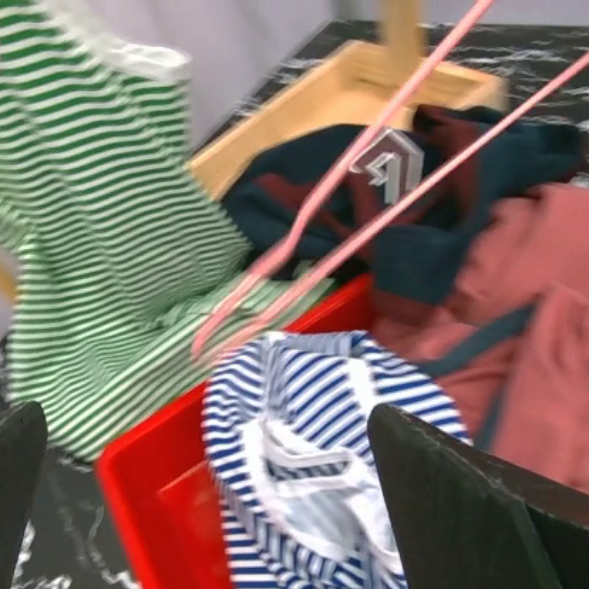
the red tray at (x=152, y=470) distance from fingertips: 34.7 centimeters
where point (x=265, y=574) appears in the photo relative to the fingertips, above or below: below
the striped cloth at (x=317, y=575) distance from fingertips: 24.8 centimeters
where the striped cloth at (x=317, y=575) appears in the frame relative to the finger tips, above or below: below
